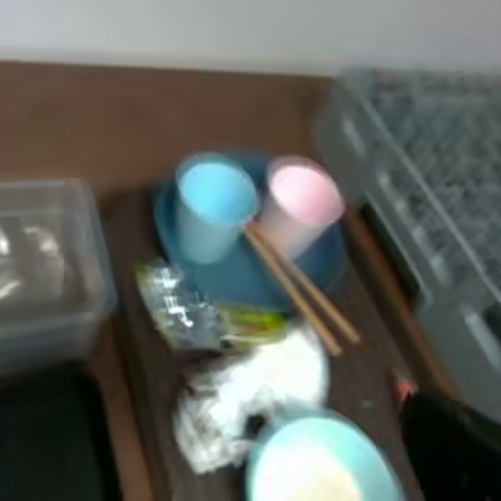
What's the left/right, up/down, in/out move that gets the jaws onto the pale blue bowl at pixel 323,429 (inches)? right 4.0 in / down 8.9 in / forward 7.9 in
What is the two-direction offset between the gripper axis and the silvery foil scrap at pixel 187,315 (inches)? left 0.5 in / down 6.5 in
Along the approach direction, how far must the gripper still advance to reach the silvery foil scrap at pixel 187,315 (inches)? 11.0 in
